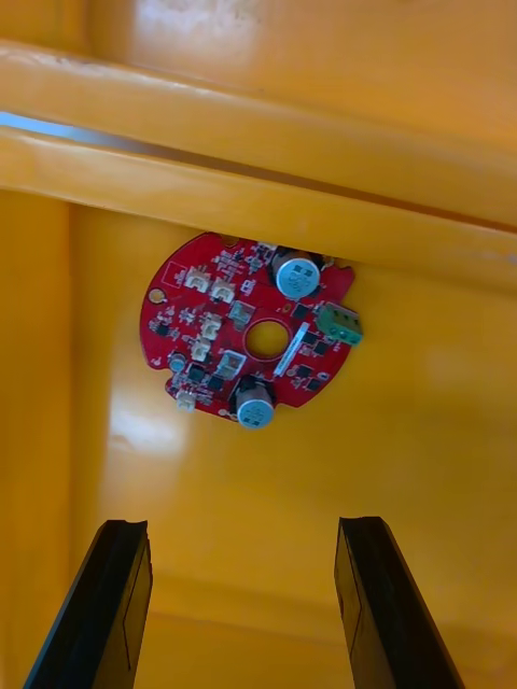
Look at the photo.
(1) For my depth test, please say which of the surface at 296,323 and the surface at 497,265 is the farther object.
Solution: surface at 296,323
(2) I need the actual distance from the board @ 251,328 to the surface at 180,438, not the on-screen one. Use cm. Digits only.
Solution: 7.7
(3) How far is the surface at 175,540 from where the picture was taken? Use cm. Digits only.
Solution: 25.2
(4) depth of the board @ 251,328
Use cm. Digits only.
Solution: 17.9
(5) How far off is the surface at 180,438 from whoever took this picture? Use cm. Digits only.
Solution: 21.8
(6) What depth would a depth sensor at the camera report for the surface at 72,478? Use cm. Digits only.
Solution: 23.5
